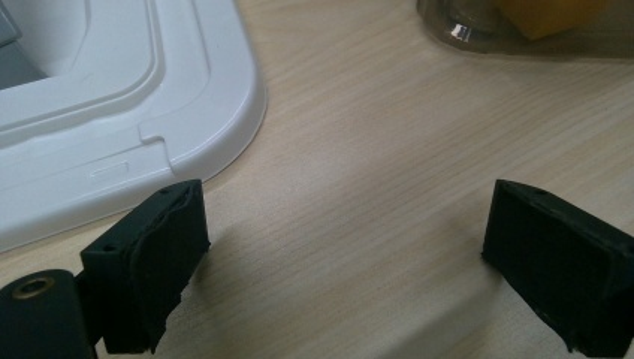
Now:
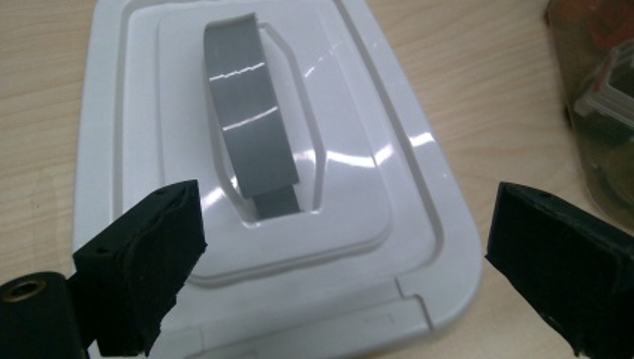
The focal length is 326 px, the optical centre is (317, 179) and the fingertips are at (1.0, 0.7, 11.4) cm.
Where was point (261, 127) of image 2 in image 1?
out of view
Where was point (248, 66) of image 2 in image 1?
out of view
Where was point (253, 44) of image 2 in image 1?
out of view
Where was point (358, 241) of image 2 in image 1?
[108, 94]
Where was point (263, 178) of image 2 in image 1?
out of view
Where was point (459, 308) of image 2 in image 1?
[209, 144]
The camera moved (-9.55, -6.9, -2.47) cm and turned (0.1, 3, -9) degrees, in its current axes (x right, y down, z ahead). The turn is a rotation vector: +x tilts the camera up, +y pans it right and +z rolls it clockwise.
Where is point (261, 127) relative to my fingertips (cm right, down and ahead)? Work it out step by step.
Match in image 1: out of view, so can't triangulate
Depth: about 12.8 cm
Right of the camera = (x - centre x) * depth / focal length = (261 - 317) * 12.8 / 326 = -2.2 cm
Down from the camera = (y - centre y) * depth / focal length = (127 - 179) * 12.8 / 326 = -2.0 cm
Offset = (right, down, depth) - fingertips = (-2.2, -2.0, 12.8) - (1.0, 0.7, 11.4) = (-3.2, -2.7, 1.4) cm
Would the fingertips close on that exact spot? no
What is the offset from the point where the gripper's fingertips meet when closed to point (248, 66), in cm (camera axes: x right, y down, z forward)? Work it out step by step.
Match in image 1: out of view, so can't triangulate
Depth: about 13.1 cm
Right of the camera = (x - centre x) * depth / focal length = (248 - 317) * 13.1 / 326 = -2.8 cm
Down from the camera = (y - centre y) * depth / focal length = (66 - 179) * 13.1 / 326 = -4.5 cm
Offset = (right, down, depth) - fingertips = (-2.8, -4.5, 13.1) - (1.0, 0.7, 11.4) = (-3.8, -5.2, 1.7) cm
Would the fingertips close on that exact spot? no
